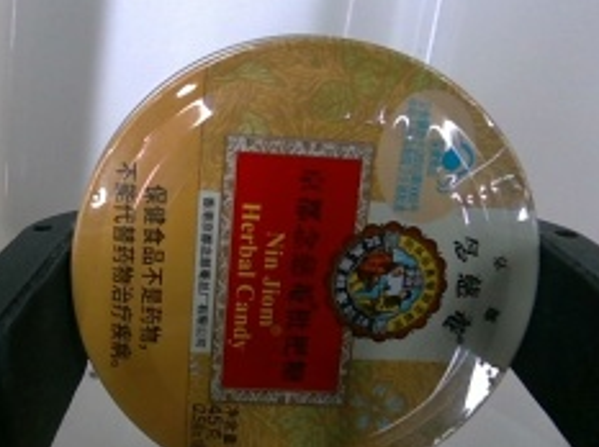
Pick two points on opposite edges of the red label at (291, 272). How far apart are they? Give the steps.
Real size ≈ 3.4 cm
Endpoints: (283, 390), (299, 157)
Size in pixels = √((299 − 283)² + (390 − 157)²) = 234 px
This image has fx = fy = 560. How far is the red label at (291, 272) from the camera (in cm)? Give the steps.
Depth = focal length × real size ÷ size in pixels = 560 × 3.4 ÷ 234 = 8.1 cm
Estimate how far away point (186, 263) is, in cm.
7.7
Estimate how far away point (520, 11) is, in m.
0.22
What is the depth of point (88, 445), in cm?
23.3
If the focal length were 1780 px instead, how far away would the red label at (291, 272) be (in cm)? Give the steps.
Depth = focal length × real size ÷ size in pixels = 1780 × 3.4 ÷ 234 = 25.9 cm
